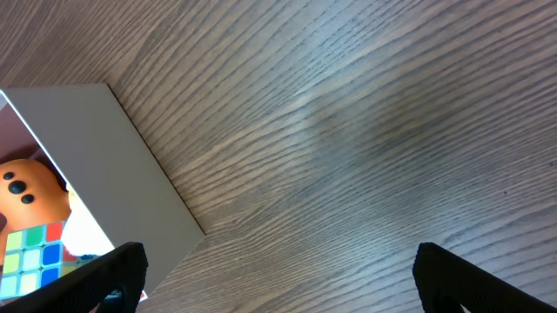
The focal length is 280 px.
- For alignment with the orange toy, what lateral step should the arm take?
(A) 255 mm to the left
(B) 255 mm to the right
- (A)
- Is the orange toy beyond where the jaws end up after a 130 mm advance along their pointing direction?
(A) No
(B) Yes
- (B)
